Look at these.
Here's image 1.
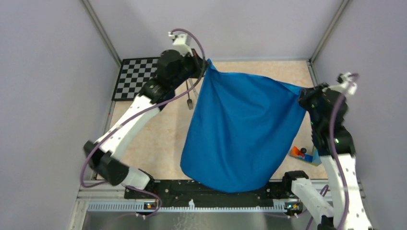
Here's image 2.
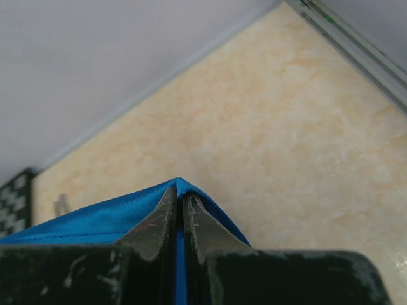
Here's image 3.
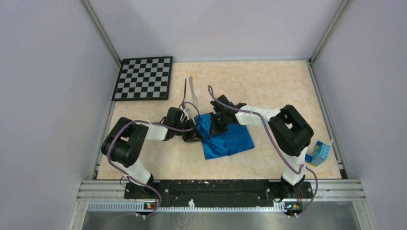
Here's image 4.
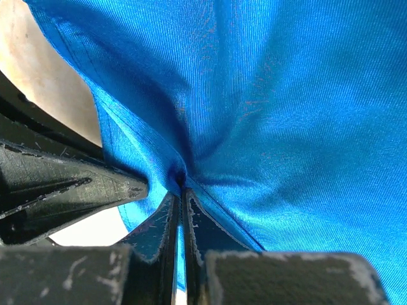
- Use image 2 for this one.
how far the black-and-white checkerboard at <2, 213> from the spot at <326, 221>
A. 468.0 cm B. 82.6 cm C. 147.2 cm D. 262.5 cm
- B
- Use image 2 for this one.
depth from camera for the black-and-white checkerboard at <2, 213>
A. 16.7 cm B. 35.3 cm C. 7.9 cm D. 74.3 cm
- D
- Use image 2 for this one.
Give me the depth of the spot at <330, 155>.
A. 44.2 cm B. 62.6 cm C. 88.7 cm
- A
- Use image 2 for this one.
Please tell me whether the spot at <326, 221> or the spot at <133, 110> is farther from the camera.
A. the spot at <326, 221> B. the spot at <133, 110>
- B
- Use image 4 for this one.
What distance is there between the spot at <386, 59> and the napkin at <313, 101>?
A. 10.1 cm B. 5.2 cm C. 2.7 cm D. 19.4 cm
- C
